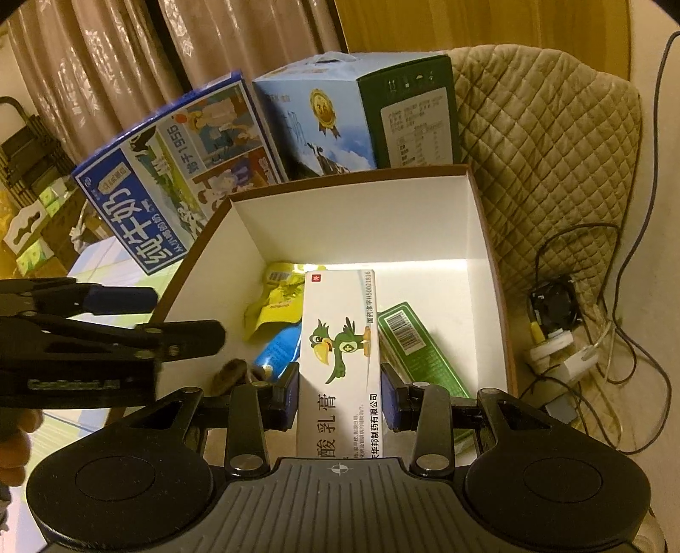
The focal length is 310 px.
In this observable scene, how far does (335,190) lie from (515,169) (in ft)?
1.000

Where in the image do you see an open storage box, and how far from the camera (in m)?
(352,229), 0.327 m

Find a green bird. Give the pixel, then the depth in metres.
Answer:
(340, 353), 0.136 metres

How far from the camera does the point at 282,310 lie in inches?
12.14

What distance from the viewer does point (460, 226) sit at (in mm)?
298

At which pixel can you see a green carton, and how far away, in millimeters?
(420, 345), 220 millimeters

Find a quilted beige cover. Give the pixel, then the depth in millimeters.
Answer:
(544, 161), 398 millimeters

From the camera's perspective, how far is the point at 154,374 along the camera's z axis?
10.5cm

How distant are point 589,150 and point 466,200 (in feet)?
1.087

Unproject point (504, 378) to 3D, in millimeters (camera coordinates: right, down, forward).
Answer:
(84, 43, 143)

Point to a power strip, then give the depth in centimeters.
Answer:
[580,363], 37.0 centimeters

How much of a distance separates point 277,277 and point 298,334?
3.98 inches

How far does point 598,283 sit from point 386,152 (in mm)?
582

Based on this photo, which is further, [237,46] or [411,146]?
[237,46]

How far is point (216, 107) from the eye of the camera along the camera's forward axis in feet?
1.093

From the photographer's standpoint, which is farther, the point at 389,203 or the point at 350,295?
the point at 389,203

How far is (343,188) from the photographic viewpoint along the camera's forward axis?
11.41 inches

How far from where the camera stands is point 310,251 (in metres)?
0.362

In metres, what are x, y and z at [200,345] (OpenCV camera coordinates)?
(-0.064, 0.024, 0.138)

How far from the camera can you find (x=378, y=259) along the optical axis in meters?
0.355

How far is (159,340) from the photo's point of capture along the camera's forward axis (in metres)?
0.114

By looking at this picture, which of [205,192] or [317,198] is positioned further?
[205,192]
